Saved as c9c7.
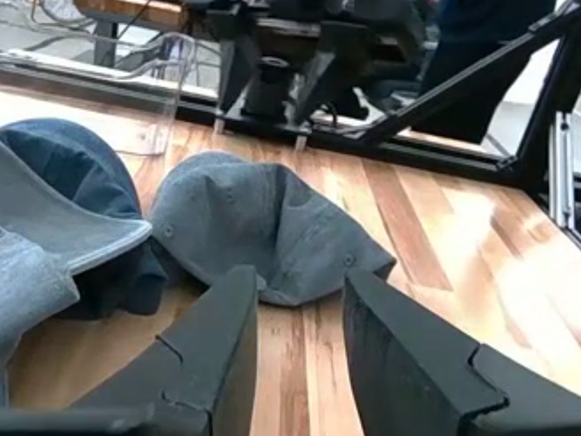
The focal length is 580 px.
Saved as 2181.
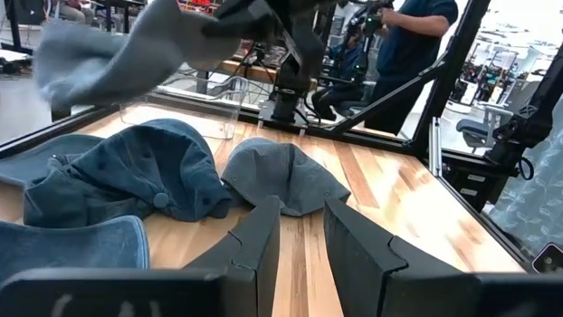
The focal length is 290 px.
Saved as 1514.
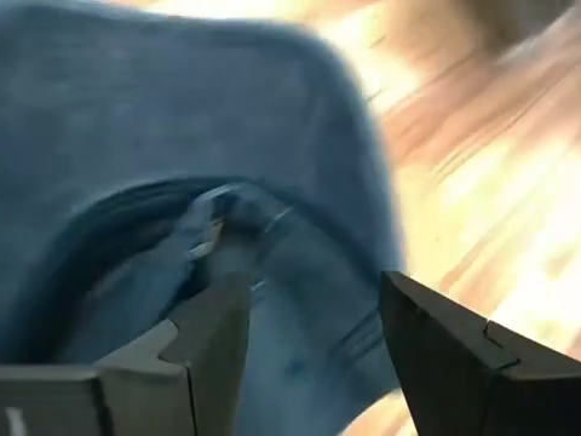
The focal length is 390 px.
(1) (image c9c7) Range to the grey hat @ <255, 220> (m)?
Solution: I'd estimate 0.429 meters.
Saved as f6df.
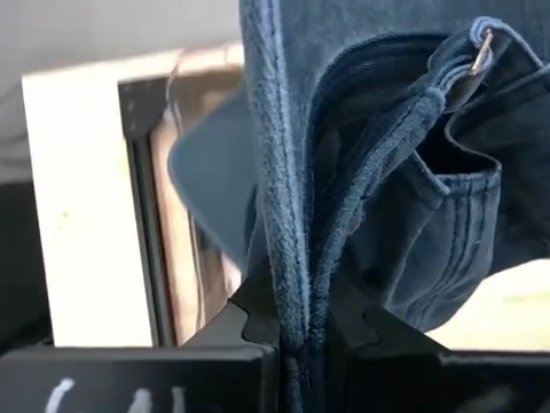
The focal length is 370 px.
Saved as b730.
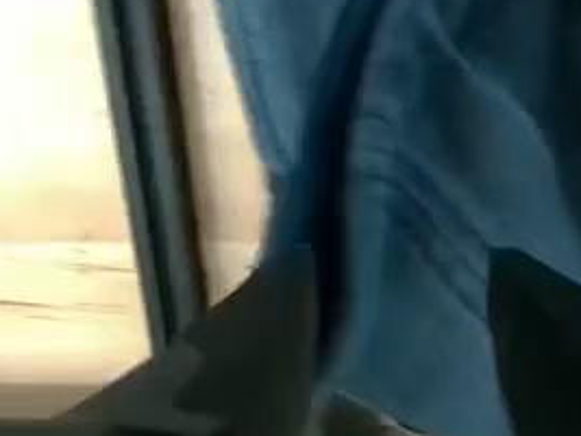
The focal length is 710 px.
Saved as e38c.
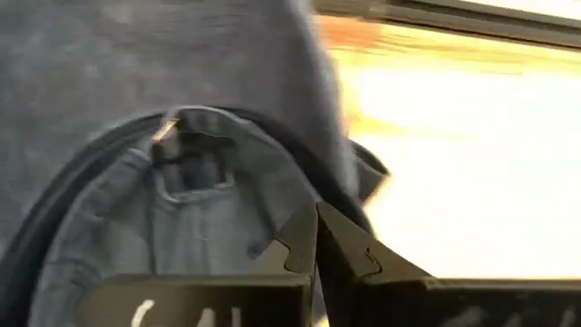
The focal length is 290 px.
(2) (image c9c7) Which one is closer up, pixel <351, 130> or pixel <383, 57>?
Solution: Going with pixel <383, 57>.
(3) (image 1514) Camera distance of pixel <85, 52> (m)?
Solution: Its depth is about 0.157 meters.
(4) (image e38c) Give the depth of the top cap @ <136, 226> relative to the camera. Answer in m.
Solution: It's about 0.224 meters away.
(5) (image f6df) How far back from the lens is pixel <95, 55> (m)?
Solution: It's roughly 1.243 meters from the lens.
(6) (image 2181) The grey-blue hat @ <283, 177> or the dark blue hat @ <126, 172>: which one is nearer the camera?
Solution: The dark blue hat is in front.
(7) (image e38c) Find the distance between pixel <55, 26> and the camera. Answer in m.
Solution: It's roughly 0.206 meters from the lens.
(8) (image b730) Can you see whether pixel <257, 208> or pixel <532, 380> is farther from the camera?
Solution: The farther one is pixel <257, 208>.
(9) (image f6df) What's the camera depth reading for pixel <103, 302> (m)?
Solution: Around 0.387 meters.
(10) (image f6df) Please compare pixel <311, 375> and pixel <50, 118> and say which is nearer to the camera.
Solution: Closer: pixel <311, 375>
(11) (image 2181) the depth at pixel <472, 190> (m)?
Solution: About 0.729 meters.
